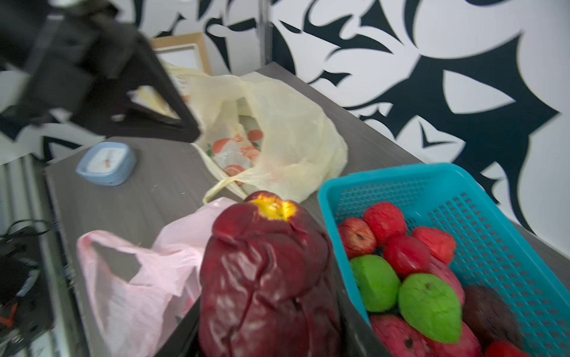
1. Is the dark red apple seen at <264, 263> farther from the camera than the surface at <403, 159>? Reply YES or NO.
NO
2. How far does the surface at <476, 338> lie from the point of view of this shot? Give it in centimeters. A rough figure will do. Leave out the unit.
25
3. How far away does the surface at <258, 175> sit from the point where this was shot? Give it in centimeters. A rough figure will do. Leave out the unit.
41
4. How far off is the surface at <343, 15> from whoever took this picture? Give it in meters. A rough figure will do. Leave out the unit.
0.49
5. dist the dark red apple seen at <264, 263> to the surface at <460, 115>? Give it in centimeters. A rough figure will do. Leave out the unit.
54
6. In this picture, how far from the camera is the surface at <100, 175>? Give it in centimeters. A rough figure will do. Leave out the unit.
42
